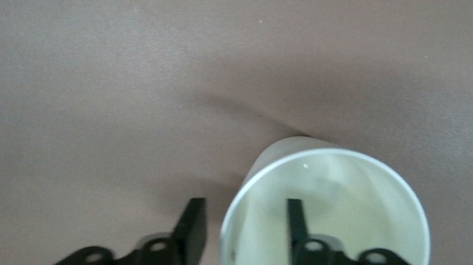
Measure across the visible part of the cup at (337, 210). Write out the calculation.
Physical span ~ 7.4 cm
Opposite edges: (220, 239), (412, 192)
Span in pixels = sqrt((412 - 220)**2 + (239 - 192)**2) = 198 px
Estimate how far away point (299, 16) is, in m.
0.203
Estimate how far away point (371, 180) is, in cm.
17.9
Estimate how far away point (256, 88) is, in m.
0.205
